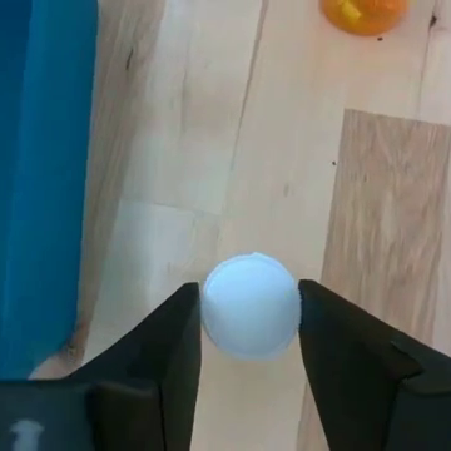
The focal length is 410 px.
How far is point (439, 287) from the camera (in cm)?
16.8
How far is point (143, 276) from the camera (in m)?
0.173
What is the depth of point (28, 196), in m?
0.114
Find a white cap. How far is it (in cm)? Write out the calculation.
Position in the image: (252, 305)
Opposite edges: (251, 253), (251, 360)
Size in the image = 360 - 253 = 107 px
Physical size ≈ 2.7 cm
Distance from the camera = focal length · physical size / size in the image = 410 · 2.7 / 107 = 10.3 cm
